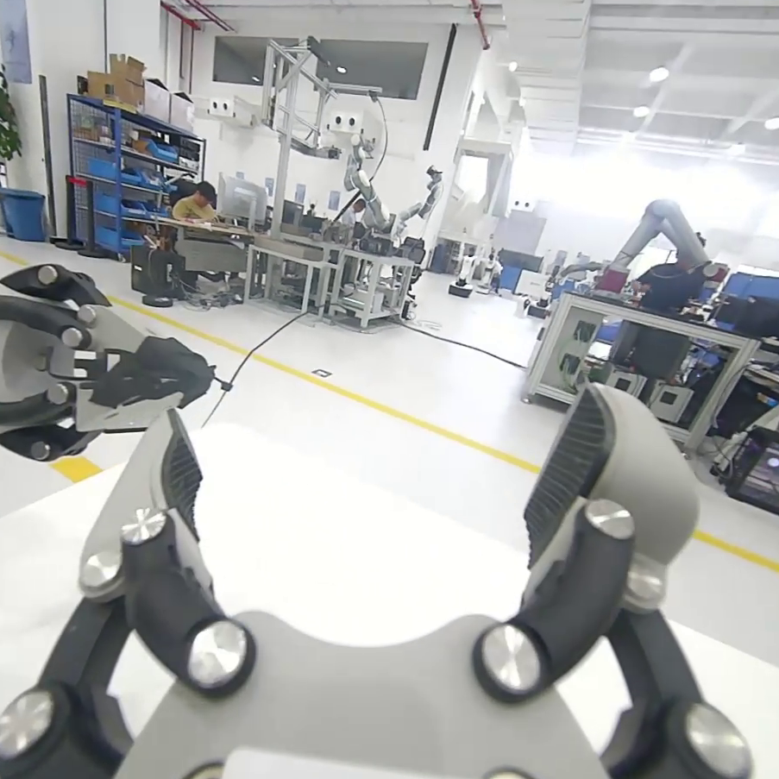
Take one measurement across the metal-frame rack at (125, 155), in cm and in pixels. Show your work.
Physical size ~ 155.0 cm
Edge pixels: (98, 245), (143, 114)
Size in pixels = sqrt((143 - 98)**2 + (245 - 114)**2) = 139 px
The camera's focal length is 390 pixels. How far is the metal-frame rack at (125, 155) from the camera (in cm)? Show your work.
Depth = focal length * physical size / size in pixels = 390 * 155.0 / 139 = 434.9 cm
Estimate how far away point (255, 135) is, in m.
5.33
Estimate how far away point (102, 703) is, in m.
0.06
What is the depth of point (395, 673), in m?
0.06
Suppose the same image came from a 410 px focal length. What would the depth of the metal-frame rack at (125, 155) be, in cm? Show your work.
Depth = focal length * physical size / size in pixels = 410 * 155.0 / 139 = 457.2 cm
